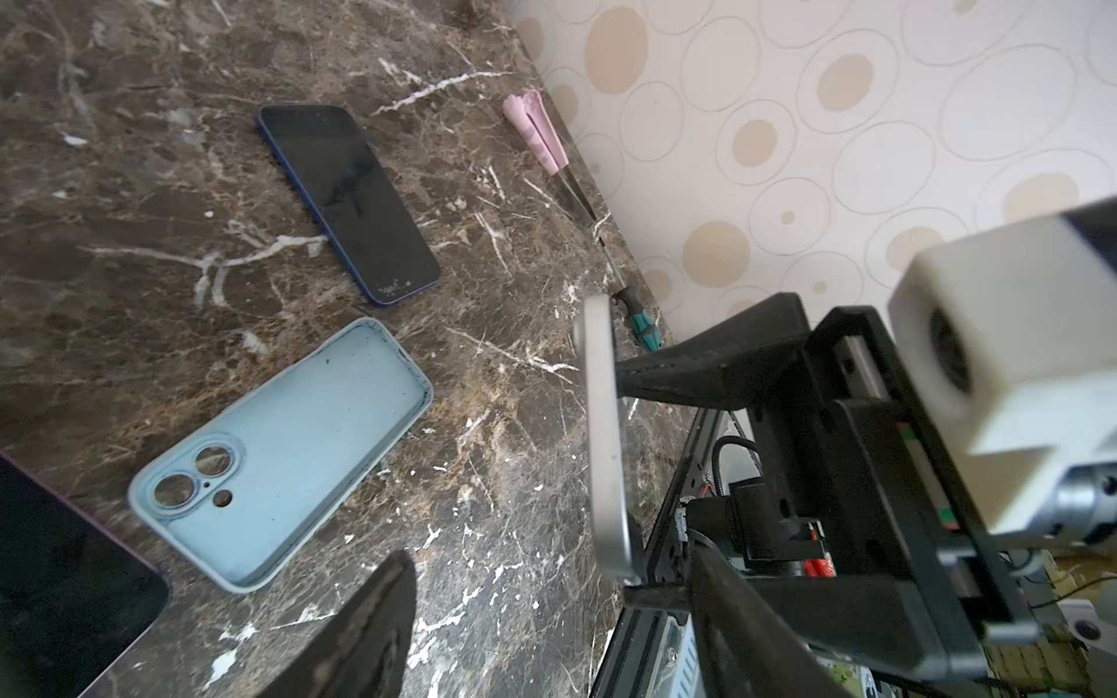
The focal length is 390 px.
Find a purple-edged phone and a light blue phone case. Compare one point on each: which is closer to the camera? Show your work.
Purple-edged phone: pixel (99, 580), depth ≈ 15.8 cm
Light blue phone case: pixel (308, 432), depth ≈ 23.2 cm
Depths: 15.8 < 23.2
Answer: purple-edged phone
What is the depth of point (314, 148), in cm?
28.2
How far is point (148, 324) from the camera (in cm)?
19.7
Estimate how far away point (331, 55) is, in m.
0.329
